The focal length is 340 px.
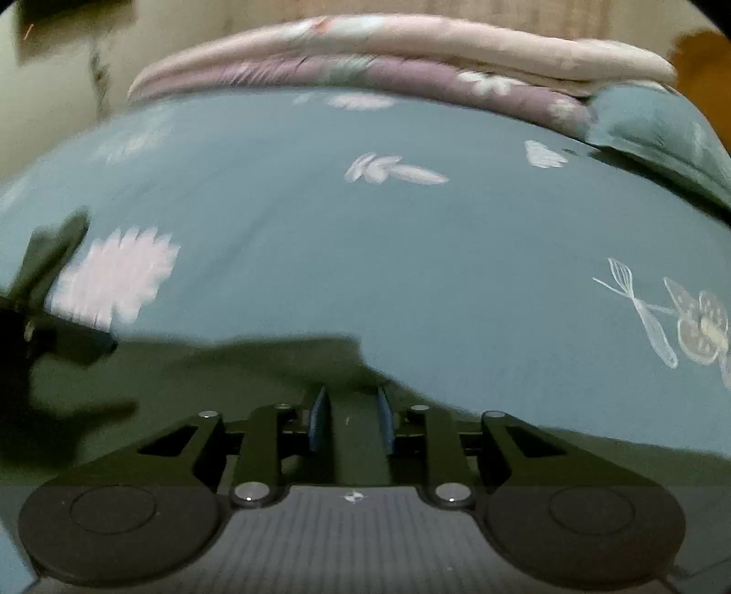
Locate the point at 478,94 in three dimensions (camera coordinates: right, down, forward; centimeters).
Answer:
(27.2, -48.4, 60.4)

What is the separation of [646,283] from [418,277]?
9.13 inches

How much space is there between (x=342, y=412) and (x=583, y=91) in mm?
839

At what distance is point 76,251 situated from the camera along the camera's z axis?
27.9cm

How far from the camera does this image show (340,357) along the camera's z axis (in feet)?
0.50

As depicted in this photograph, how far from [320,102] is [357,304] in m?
0.61

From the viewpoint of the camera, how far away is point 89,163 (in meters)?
0.52

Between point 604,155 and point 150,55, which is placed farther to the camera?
point 150,55

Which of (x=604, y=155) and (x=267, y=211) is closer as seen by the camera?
(x=267, y=211)

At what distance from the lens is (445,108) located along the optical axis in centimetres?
60.9

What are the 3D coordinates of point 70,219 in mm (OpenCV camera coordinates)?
(-380, -126, 322)

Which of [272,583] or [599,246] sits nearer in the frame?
[272,583]

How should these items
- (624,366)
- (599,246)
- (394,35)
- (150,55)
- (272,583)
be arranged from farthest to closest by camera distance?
(150,55) → (394,35) → (599,246) → (624,366) → (272,583)

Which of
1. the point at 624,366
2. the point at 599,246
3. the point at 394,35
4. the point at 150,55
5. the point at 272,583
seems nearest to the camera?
the point at 272,583

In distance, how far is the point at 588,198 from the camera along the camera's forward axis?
1.112ft

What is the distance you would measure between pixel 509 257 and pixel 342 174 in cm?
20.5

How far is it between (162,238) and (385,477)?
287 millimetres

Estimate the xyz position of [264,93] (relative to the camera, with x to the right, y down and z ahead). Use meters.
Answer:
(-0.244, -0.597, 0.760)

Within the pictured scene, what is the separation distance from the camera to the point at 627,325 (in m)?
0.20

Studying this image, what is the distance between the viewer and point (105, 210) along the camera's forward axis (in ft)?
1.11

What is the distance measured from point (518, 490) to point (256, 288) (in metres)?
0.21

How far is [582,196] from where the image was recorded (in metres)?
0.34

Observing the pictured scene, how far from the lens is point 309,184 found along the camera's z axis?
1.118ft
